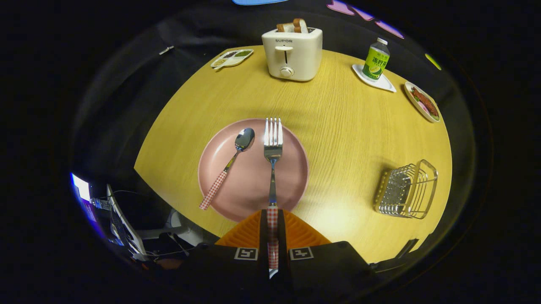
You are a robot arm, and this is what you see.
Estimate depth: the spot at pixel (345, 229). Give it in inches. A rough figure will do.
7 in
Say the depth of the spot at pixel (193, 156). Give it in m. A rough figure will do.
0.29 m
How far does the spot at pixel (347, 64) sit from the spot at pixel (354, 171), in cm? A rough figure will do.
44 cm
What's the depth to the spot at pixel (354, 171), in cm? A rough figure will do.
22 cm
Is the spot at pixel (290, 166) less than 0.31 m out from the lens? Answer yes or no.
yes
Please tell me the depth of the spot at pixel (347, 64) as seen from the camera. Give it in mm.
327 mm
